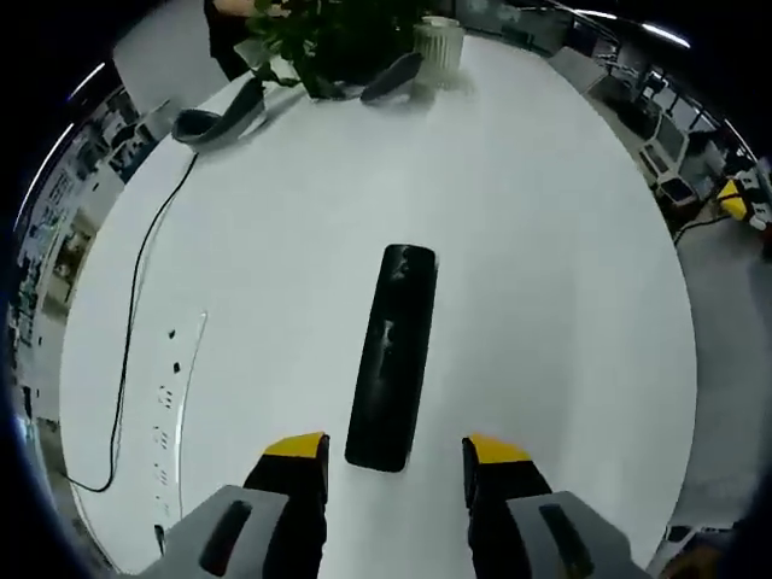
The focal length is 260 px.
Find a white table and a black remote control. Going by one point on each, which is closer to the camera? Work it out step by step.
White table: at (555, 241), depth ≈ 19.9 cm
Black remote control: at (392, 356), depth ≈ 15.5 cm
Depths: 15.5 < 19.9
Answer: black remote control
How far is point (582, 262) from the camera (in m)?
0.192
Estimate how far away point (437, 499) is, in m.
0.134
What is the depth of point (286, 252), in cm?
19.6
